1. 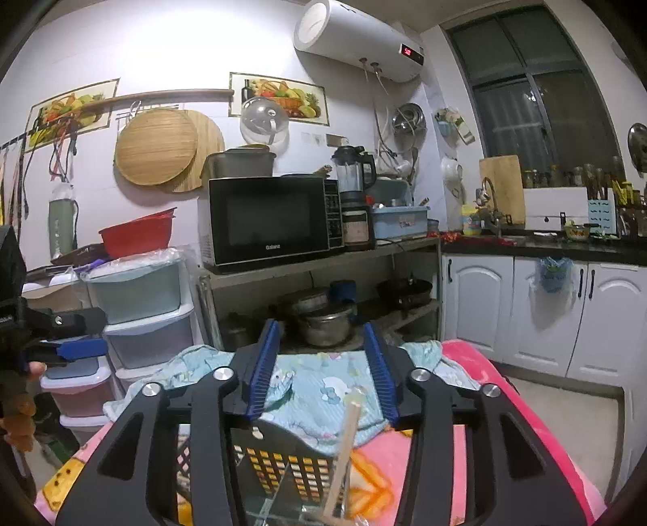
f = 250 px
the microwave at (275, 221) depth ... 76.0 centimeters
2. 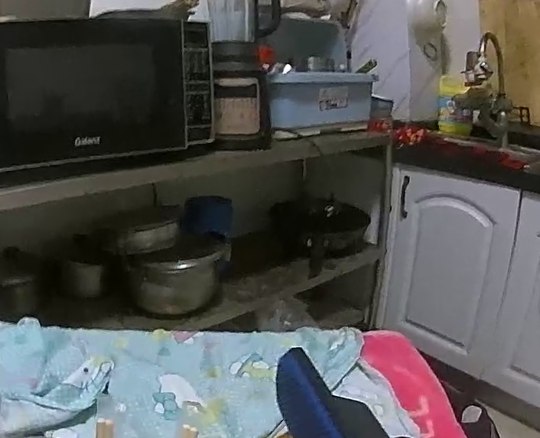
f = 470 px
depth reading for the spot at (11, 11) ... 64.2 centimeters
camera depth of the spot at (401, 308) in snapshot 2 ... 152.2 centimeters
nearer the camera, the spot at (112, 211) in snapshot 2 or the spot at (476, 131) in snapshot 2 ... the spot at (112, 211) in snapshot 2
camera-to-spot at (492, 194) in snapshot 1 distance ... 123.8 centimeters
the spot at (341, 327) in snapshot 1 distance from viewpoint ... 92.2 centimeters
